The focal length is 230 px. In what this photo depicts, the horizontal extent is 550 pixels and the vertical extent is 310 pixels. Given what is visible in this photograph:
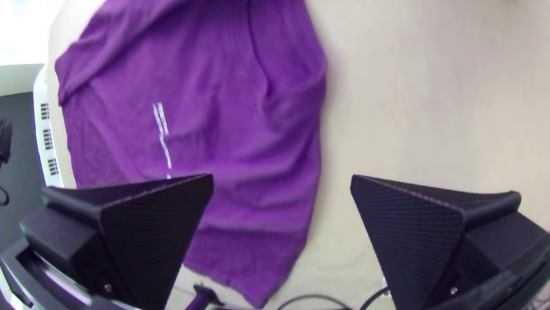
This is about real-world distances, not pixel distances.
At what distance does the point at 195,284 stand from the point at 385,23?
0.475 metres

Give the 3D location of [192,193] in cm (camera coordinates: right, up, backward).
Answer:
(-3.3, -1.6, -8.7)

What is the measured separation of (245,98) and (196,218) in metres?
0.157

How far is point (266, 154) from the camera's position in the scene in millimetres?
225

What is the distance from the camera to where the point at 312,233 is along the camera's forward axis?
0.243 metres

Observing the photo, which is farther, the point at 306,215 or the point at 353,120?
the point at 306,215

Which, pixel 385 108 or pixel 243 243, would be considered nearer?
pixel 385 108

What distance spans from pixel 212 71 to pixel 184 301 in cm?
46.9

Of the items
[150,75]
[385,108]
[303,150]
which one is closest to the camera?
[385,108]

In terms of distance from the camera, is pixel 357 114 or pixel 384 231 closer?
pixel 384 231

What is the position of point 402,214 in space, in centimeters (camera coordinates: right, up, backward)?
(4.2, -2.1, -6.6)

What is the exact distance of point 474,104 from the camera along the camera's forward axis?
0.151 m

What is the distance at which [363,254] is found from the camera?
9.08 inches

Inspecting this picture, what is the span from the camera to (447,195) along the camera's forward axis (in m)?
0.052

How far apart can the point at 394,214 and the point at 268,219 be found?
0.185 metres

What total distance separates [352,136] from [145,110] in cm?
26.6

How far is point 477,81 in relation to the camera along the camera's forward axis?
143 mm

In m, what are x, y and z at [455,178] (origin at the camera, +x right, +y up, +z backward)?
(0.180, -0.031, -0.176)

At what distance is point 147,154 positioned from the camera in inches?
11.62

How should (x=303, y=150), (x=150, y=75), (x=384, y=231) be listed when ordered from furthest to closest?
(x=150, y=75)
(x=303, y=150)
(x=384, y=231)

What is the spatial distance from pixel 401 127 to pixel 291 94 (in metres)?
0.108

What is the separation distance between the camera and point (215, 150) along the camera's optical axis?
248 millimetres

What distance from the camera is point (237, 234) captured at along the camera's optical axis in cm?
26.9
